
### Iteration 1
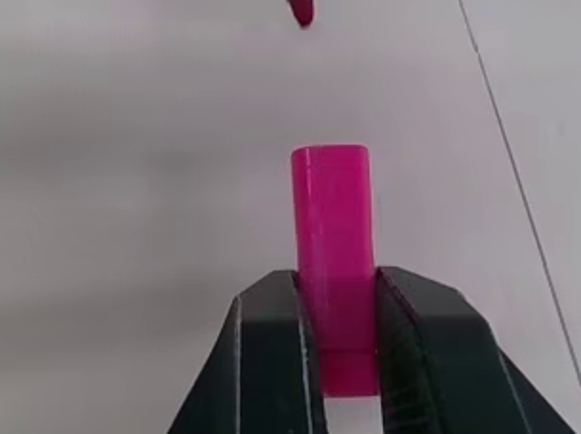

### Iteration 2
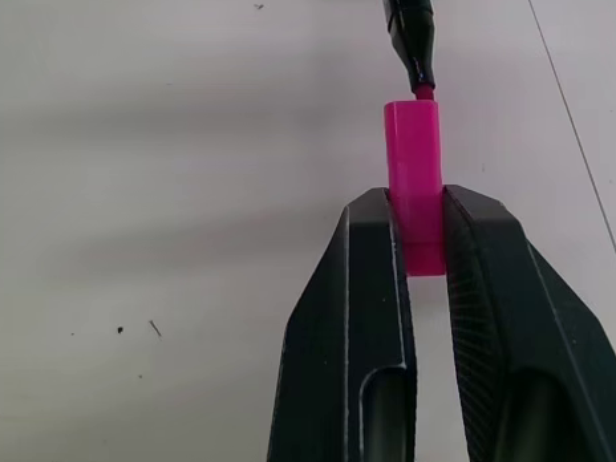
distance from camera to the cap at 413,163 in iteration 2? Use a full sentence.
The image puts the cap at 413,163 in iteration 2 at a depth of 9.8 centimeters.
